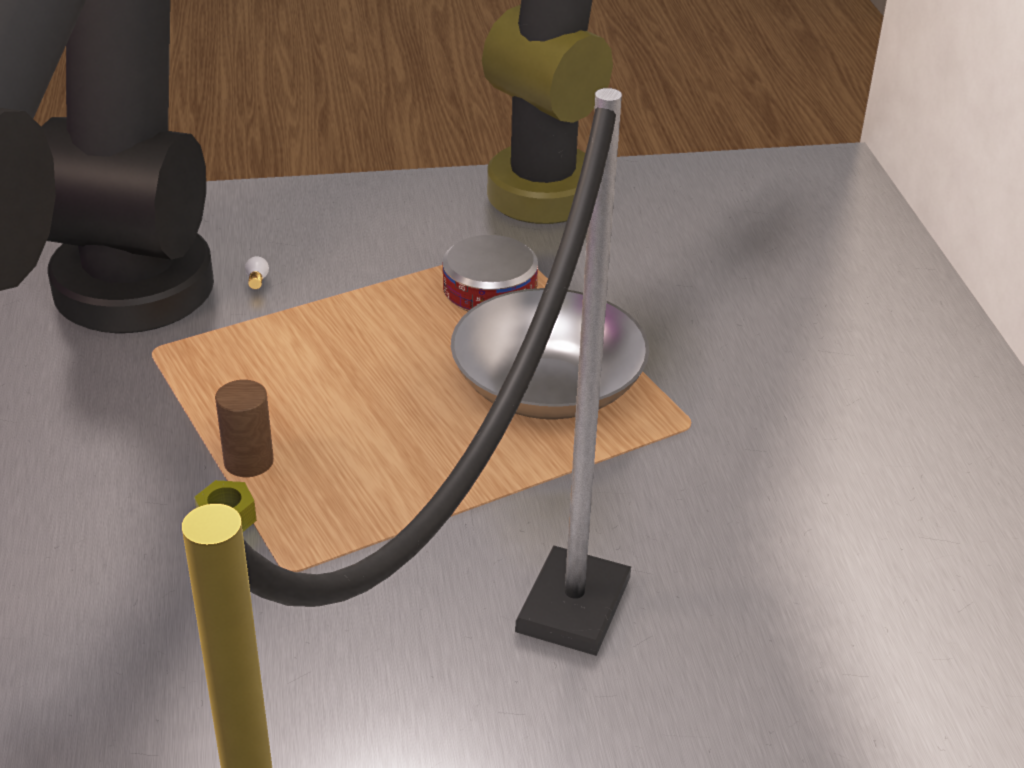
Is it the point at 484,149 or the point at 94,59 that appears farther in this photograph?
the point at 484,149

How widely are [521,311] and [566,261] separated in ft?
1.57

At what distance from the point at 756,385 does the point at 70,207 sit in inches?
23.14

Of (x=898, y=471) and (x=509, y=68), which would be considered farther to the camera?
(x=509, y=68)

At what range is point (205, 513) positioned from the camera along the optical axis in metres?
0.45

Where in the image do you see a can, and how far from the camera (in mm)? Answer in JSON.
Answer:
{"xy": [487, 269], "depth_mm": 1286}

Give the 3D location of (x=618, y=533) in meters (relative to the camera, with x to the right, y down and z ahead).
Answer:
(0.079, 0.110, 1.080)

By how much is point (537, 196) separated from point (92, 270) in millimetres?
416

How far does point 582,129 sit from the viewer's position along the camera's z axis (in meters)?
3.50

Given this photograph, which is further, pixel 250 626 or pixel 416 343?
pixel 416 343

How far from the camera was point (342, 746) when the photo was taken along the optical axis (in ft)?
3.03

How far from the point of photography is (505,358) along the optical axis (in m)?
1.23

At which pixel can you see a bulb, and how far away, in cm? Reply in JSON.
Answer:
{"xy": [256, 271], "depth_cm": 131.3}

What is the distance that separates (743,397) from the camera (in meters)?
1.21

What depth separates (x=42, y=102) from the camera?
139.55 inches

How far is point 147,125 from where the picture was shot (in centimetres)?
120.6

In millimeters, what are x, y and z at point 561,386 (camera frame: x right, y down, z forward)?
(41, 2, 1207)

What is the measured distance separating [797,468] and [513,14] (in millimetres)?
512

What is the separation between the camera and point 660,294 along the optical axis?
1.33 m
